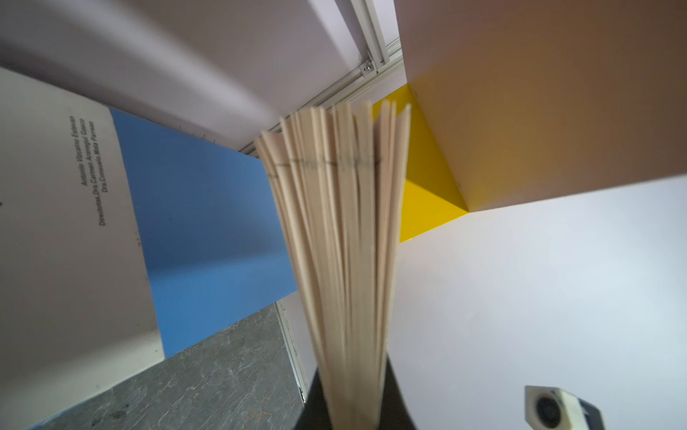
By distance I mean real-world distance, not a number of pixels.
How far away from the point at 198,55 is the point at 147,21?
0.227ft

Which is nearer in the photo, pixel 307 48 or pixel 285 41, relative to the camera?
pixel 285 41

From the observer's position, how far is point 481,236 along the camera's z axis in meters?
0.458

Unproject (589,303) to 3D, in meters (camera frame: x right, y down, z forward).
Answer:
(0.401, 0.142, 0.400)

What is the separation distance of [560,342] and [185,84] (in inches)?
29.86

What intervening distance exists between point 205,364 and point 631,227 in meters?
0.674

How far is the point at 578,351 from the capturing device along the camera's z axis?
0.403 m

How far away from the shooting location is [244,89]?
46.7 cm

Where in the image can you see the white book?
(55, 242)

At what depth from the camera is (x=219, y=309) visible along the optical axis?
22.2 centimetres

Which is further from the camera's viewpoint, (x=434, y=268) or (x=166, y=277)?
(x=434, y=268)

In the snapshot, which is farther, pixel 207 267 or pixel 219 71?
pixel 219 71

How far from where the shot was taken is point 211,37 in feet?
1.179

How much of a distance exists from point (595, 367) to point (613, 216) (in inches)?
9.15

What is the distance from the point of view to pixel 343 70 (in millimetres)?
518

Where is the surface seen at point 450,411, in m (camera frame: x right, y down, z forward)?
(0.196, 0.357, 0.461)

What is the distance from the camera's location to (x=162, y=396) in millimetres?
276

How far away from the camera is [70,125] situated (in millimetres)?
137
